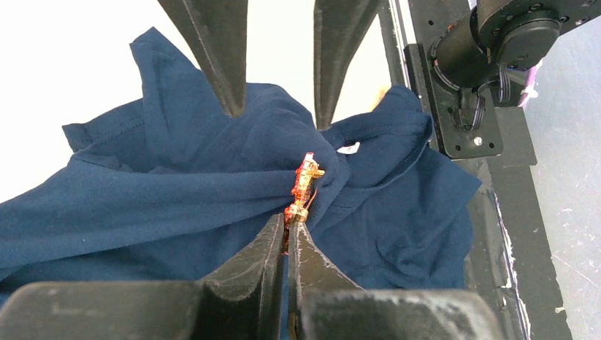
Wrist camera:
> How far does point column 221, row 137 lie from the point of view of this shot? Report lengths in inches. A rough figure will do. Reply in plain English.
From where the picture was taken, point column 221, row 137 is about 10 in away.
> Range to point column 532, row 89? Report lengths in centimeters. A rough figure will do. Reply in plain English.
The distance between the lens and point column 532, row 89 is 35 cm.
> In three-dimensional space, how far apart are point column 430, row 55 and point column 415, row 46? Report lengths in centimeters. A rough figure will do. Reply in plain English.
The 3D distance between point column 430, row 55 and point column 415, row 46 comes to 2 cm.
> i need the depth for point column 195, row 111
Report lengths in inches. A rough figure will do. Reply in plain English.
Point column 195, row 111 lies at roughly 10 in from the camera.
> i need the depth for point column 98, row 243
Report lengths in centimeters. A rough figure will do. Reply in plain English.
The distance from the camera to point column 98, row 243 is 19 cm.
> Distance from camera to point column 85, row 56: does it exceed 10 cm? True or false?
True.
